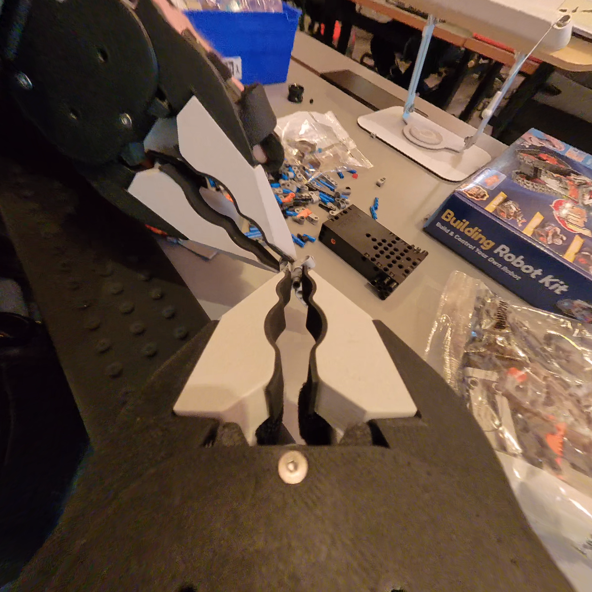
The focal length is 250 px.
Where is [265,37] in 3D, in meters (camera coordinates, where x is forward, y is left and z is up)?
(0.435, 0.053, 0.453)

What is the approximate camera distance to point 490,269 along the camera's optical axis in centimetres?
29.2

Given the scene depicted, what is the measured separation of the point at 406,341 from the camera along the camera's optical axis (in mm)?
237

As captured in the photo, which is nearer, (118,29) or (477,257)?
(118,29)

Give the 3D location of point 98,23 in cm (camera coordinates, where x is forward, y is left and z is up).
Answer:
(10.2, 8.1, 11.2)

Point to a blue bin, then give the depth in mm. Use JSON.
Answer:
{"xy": [249, 41], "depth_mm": 426}

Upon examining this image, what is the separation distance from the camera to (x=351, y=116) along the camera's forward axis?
48.2cm

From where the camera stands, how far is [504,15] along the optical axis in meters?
0.29

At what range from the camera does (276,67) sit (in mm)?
487

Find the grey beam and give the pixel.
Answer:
(298, 288)

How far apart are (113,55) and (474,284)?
11.77 inches

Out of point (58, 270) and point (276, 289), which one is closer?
point (276, 289)

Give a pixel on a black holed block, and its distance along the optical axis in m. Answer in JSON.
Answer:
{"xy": [371, 249], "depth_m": 0.262}

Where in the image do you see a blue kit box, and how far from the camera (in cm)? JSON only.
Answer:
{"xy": [512, 230], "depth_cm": 25.7}

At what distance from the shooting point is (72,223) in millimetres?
232

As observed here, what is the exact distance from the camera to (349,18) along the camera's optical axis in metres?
1.78

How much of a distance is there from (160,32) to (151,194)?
0.07m

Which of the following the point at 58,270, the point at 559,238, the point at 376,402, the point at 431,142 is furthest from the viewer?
the point at 431,142

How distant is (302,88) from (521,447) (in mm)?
599

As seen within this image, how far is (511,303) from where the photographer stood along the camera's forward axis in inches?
8.76

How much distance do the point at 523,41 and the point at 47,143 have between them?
1.833 ft

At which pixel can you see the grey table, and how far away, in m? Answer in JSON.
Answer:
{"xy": [413, 198], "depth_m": 0.365}
